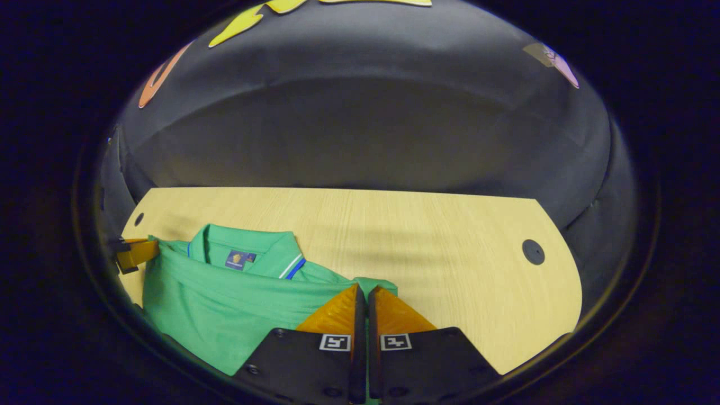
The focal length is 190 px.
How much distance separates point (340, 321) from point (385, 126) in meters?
0.225

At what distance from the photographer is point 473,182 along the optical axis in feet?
0.862

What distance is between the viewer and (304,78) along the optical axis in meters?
0.146

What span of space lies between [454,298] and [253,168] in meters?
0.340

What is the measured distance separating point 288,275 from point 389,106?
0.776 feet

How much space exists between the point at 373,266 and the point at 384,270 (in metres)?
0.012

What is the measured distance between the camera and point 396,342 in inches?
2.29

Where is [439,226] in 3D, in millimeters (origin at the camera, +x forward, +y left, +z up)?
(220, -102, -27)

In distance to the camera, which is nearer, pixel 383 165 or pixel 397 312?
pixel 397 312

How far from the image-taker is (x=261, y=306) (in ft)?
0.421

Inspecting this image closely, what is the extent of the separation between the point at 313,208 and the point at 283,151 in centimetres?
10.4

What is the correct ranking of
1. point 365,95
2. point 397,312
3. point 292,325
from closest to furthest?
point 397,312
point 292,325
point 365,95

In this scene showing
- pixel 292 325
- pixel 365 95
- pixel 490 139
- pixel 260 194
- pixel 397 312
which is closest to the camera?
pixel 397 312

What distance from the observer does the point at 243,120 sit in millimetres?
182

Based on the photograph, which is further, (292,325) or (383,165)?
(383,165)

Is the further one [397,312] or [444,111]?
[444,111]

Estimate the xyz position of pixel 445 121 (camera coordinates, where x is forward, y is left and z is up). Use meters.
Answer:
(0.186, -0.107, 0.124)

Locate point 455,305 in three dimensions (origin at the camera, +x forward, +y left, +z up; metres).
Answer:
(0.135, -0.093, -0.109)

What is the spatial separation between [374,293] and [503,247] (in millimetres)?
197

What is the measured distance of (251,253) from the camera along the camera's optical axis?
0.567ft

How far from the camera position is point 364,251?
190mm

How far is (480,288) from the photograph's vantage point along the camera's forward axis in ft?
0.480

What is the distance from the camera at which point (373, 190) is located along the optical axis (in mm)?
275
